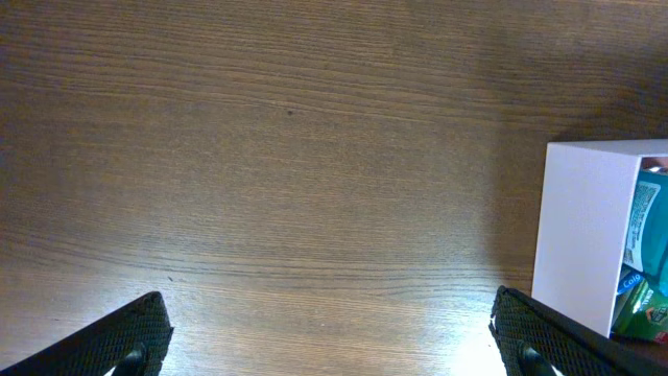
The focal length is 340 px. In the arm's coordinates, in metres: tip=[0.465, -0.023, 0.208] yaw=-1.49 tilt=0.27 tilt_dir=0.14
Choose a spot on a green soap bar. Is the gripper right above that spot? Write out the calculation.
Green soap bar: at (641, 323)
Spot straight below the gripper: (338, 181)
Offset right in the picture ≈ 0.272 m
Offset up in the picture ≈ -0.121 m
Picture right, in the arm's axes = (cos(yaw), sin(yaw)) = (cos(-1.49), sin(-1.49)) = (0.081, -0.997)
Picture up, in the arm's axes = (-sin(yaw), cos(yaw)) = (0.997, 0.081)
Move = offset right × picture right + offset up × picture up = 0.272 × (0.081, -0.997) + (-0.121) × (0.997, 0.081) = (-0.099, -0.281) m
New position = tip + move = (0.465, -0.023) + (-0.099, -0.281) = (0.366, -0.304) m
Length of the move = √((-0.099)² + (-0.281)²) = 0.298 m
Lined up (within 0.02 m)? 0.298 ≥ 0.02, so no
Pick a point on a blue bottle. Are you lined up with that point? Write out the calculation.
Blue bottle: at (645, 254)
Spot straight below the gripper: (338, 181)
Offset right in the picture ≈ 0.194 m
Offset up in the picture ≈ -0.028 m
Picture right, in the arm's axes = (cos(yaw), sin(yaw)) = (cos(-1.49), sin(-1.49)) = (0.081, -0.997)
Picture up, in the arm's axes = (-sin(yaw), cos(yaw)) = (0.997, 0.081)
Move = offset right × picture right + offset up × picture up = 0.194 × (0.081, -0.997) + (-0.028) × (0.997, 0.081) = (-0.012, -0.196) m
New position = tip + move = (0.465, -0.023) + (-0.012, -0.196) = (0.453, -0.219) m
Length of the move = √((-0.012)² + (-0.196)²) = 0.196 m
Lined up (within 0.02 m)? 0.196 ≥ 0.02, so no
